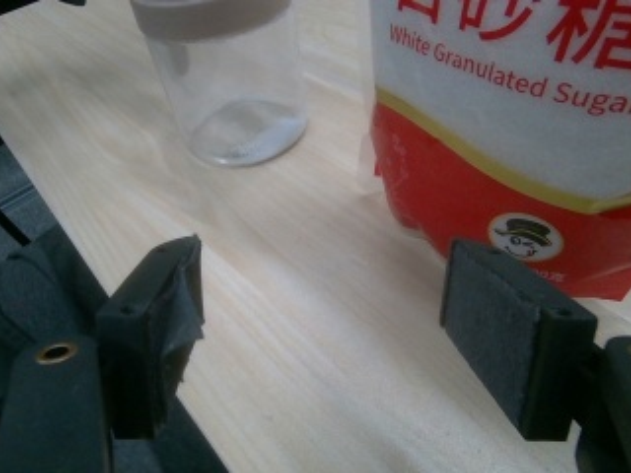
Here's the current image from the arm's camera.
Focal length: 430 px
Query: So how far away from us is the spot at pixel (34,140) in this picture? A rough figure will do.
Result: approx. 0.29 m
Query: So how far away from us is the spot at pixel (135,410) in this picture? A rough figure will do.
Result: approx. 0.07 m
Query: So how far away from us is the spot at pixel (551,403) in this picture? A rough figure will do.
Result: approx. 0.07 m
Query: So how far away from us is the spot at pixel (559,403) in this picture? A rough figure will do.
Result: approx. 0.07 m
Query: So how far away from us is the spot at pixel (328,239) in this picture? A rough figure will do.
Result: approx. 0.21 m
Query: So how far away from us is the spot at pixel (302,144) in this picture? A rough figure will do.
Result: approx. 0.26 m
